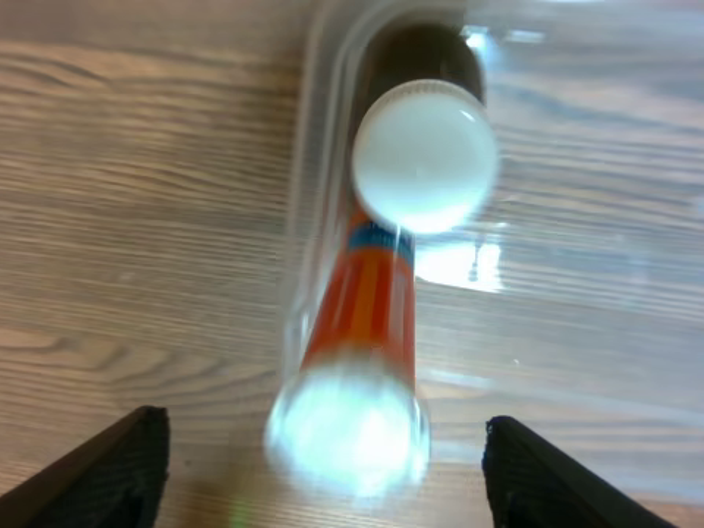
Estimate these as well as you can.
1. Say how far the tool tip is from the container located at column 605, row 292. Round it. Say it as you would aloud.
nineteen centimetres
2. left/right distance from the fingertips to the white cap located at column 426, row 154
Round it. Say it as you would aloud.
two centimetres to the right
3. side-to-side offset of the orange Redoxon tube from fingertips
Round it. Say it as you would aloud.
one centimetre to the right
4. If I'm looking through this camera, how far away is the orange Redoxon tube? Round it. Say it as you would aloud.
eleven centimetres
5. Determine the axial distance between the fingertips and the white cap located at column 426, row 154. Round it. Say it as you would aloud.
two centimetres
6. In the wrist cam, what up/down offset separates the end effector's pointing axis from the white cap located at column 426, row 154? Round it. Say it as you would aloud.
five centimetres up
